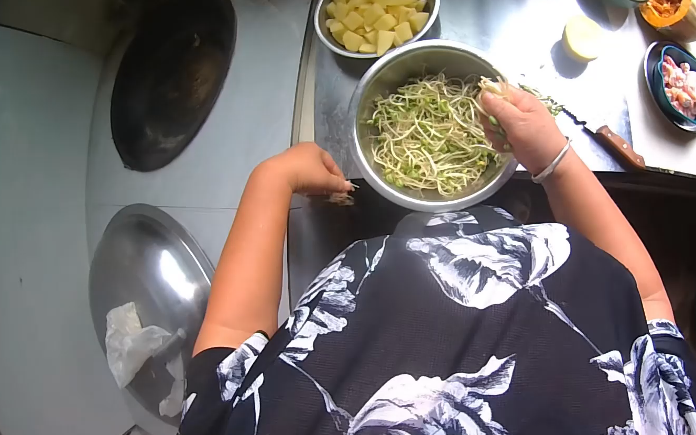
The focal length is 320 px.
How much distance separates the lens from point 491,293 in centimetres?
20.3

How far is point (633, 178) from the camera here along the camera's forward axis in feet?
3.178

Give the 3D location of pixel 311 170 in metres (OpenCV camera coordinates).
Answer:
(-0.045, -0.055, 0.382)

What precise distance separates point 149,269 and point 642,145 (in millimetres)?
984

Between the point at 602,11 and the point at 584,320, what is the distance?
2.026 ft

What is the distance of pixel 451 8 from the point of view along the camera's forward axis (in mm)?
1401

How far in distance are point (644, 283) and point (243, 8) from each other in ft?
2.671

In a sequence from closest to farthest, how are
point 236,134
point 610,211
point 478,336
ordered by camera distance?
1. point 478,336
2. point 610,211
3. point 236,134

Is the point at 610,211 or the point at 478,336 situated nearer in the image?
the point at 478,336

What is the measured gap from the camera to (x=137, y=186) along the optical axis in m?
0.653

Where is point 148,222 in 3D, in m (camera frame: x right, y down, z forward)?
(-0.448, 0.005, 0.615)

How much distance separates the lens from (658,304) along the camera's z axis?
204 mm

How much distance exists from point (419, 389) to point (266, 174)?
27.4cm

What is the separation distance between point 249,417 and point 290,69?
54.7 cm

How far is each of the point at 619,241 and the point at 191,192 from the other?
697 mm

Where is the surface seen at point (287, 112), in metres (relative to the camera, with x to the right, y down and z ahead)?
(-0.114, -0.186, 0.554)

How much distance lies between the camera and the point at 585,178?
0.261 m

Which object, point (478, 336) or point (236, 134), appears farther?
point (236, 134)

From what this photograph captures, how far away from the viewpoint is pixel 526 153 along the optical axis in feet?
0.922

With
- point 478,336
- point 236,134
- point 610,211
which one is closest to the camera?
point 478,336

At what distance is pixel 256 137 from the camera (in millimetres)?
564

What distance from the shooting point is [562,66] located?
1.437 feet
